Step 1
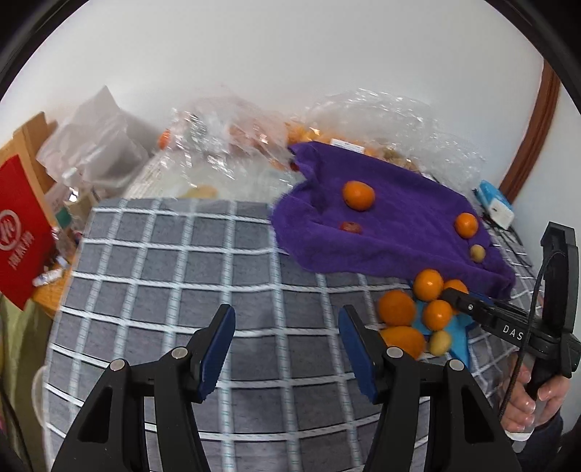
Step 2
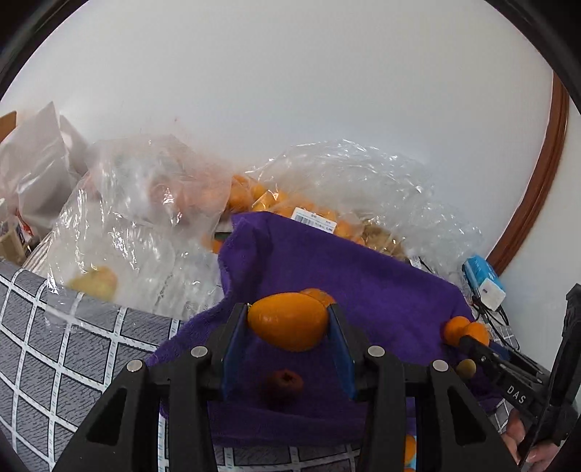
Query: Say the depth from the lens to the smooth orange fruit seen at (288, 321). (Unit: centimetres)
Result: 10.1 cm
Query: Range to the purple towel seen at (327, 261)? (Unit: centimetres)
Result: 25.6 cm
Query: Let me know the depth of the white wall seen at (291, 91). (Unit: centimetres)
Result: 27.4 cm
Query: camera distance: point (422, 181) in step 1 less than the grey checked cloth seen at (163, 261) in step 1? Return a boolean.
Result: False
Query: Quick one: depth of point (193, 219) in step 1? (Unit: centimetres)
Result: 21.1 cm
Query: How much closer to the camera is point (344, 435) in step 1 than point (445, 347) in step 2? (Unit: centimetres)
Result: 10.2 cm
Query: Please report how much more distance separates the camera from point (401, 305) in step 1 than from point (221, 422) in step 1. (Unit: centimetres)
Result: 5.6 cm
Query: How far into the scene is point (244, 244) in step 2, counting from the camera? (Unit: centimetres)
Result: 18.4 cm
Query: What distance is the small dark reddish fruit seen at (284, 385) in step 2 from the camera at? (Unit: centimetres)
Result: 12.1 cm
